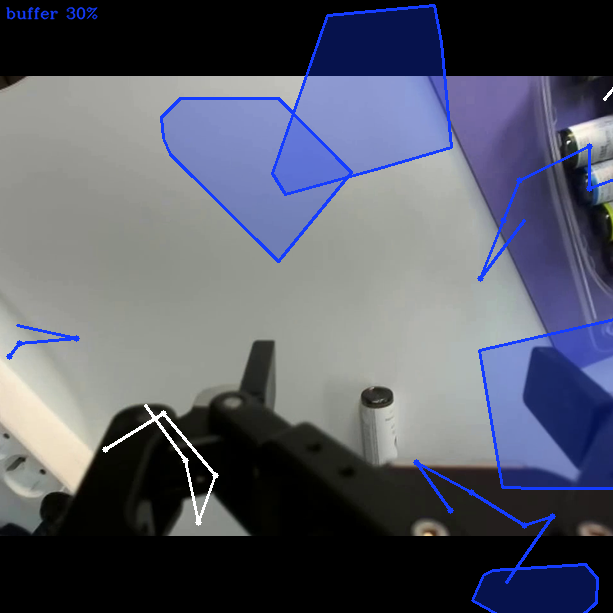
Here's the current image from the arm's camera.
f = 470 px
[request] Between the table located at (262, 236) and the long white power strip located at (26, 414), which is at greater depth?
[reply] That would be the long white power strip.
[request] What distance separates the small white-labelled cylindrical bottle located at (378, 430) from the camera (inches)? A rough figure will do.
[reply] 13 inches from the camera.
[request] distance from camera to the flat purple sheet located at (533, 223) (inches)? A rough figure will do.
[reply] Roughly 12 inches.
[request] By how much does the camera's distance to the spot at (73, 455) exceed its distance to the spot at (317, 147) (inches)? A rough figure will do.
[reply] 3 inches behind.
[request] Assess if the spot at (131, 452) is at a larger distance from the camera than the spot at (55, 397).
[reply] No
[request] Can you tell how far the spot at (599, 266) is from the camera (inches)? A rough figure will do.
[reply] 12 inches, roughly.
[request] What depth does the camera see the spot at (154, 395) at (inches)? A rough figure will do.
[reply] It's roughly 15 inches from the lens.
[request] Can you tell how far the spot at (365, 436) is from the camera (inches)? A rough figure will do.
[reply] 14 inches, roughly.
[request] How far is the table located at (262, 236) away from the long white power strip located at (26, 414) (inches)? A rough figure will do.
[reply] Just about 10 inches.
